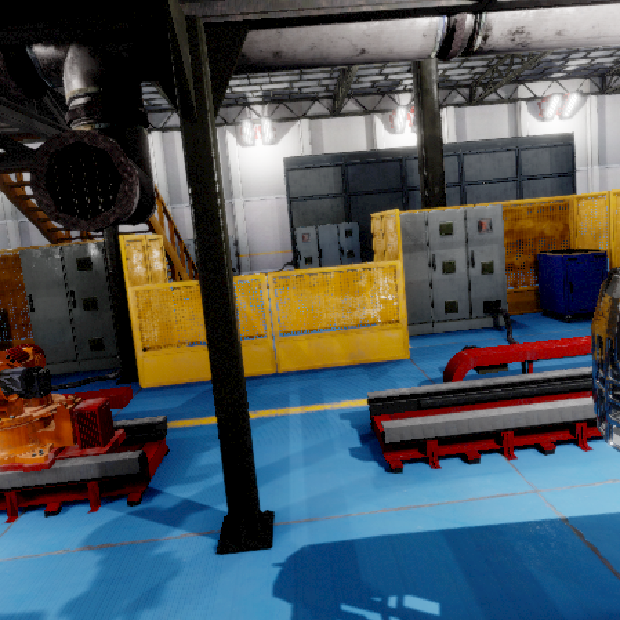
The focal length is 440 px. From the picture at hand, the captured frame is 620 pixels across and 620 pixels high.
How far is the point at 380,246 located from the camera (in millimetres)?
7904

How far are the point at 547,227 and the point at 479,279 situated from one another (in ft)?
6.78

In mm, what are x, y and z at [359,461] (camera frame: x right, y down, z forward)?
(441, 1320, 3997)

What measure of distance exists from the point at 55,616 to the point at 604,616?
2966 millimetres

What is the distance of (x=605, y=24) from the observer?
9.64 ft

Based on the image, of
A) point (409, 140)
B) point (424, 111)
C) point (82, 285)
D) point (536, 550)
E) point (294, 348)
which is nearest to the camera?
point (536, 550)

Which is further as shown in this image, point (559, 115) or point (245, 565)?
point (559, 115)

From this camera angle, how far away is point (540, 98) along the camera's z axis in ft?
77.4

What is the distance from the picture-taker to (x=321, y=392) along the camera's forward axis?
5.72 m

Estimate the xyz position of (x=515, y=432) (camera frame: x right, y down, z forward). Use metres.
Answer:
(1.79, 1.05, 3.90)

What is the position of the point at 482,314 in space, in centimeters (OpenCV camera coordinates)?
(313, 5, 799)

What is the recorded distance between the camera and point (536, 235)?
8563 mm

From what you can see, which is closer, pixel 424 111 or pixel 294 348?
pixel 294 348

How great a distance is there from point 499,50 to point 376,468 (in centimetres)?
343

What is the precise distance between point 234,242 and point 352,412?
19825mm

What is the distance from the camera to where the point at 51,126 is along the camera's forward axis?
503 cm

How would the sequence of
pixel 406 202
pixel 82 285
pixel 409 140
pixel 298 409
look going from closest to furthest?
pixel 298 409
pixel 82 285
pixel 406 202
pixel 409 140

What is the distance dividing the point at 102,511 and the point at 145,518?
0.42 metres

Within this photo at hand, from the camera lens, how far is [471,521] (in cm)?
310

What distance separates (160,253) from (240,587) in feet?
21.2

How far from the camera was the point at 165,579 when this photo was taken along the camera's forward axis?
2.89m

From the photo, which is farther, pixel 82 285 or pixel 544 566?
pixel 82 285

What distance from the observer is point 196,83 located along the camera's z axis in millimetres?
2590
